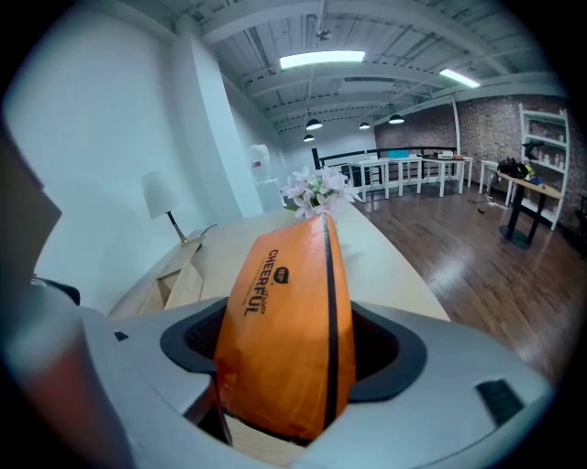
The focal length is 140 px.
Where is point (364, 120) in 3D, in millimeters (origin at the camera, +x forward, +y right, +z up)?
(3965, 2712, 4229)

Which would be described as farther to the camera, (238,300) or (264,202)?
(264,202)

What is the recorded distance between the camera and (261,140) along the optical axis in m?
2.98

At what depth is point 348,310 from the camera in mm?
72

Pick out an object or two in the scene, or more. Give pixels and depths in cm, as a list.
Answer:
- pack [289,321]: 7.4 cm

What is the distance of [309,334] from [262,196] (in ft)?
5.59

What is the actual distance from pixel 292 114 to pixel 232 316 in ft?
18.16

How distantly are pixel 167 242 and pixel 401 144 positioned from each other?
5.34m

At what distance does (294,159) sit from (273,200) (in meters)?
3.97

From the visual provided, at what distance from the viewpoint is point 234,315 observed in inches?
3.41

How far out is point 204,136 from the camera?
0.81 metres

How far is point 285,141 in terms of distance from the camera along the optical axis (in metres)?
4.59

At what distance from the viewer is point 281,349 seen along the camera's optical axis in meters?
0.06

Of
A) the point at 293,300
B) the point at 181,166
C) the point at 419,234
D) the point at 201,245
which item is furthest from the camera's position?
the point at 419,234

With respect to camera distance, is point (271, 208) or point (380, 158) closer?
point (271, 208)

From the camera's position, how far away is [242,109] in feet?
7.12

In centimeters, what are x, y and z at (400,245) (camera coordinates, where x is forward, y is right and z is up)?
(121.6, 112.0, -12.1)

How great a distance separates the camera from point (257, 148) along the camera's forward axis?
56.83 inches
